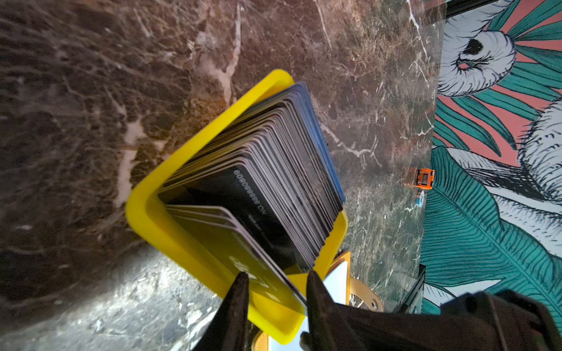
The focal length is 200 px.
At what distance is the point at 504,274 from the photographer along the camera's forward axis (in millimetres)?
512

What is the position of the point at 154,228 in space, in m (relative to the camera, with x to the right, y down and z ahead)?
(-0.043, 0.019, 0.069)

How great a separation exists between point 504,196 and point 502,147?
12.0 centimetres

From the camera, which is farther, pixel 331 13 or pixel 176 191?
pixel 331 13

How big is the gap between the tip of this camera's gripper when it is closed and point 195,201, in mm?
54

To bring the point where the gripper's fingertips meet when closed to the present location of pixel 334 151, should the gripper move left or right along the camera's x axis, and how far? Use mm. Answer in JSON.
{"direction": "right", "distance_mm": 66}

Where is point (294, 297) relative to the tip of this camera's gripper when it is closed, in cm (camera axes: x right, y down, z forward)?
(1.1, 1.0, 0.5)

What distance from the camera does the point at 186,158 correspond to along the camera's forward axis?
0.07 metres

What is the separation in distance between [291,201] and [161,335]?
0.341 ft

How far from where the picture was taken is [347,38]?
21.3 centimetres

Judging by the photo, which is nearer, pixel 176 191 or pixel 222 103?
pixel 176 191

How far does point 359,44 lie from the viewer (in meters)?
0.23

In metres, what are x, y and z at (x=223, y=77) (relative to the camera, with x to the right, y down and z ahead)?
(-0.032, -0.054, 0.123)

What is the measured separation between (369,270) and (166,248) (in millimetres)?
336

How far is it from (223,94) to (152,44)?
0.04 meters

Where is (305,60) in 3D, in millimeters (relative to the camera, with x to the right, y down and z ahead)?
(27, -89, 173)

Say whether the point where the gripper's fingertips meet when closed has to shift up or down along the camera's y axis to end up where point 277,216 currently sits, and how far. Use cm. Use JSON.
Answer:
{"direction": "up", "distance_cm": 2.9}

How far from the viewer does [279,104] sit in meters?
0.10

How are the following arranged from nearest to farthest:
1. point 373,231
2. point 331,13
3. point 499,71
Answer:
point 331,13
point 373,231
point 499,71

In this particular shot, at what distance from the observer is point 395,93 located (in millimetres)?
324

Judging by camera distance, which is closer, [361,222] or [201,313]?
[201,313]

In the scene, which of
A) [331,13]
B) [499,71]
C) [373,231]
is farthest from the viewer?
[499,71]

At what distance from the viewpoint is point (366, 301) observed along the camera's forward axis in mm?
243

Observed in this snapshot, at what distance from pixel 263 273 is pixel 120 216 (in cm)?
7.4

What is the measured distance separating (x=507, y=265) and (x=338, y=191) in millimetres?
700

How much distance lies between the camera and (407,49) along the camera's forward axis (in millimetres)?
346

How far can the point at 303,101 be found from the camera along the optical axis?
10.6cm
